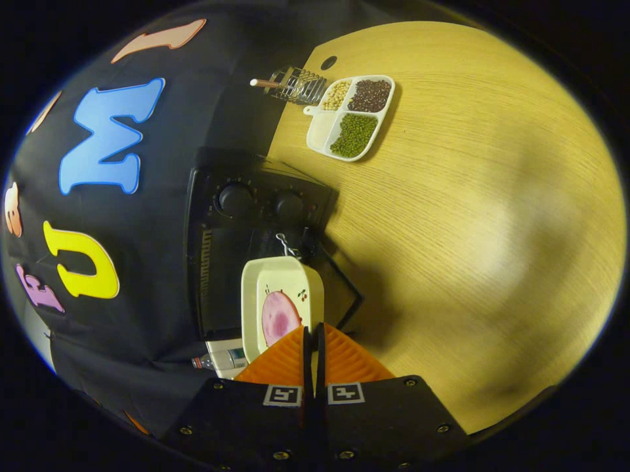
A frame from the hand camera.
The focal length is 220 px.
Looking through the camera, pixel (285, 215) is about 9.9 in away.
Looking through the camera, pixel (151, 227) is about 17.1 in away.
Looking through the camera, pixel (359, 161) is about 10.2 in away.
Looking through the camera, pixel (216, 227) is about 8.7 in away.
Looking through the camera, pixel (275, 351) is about 3.9 in away.
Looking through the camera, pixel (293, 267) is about 6.7 in away.
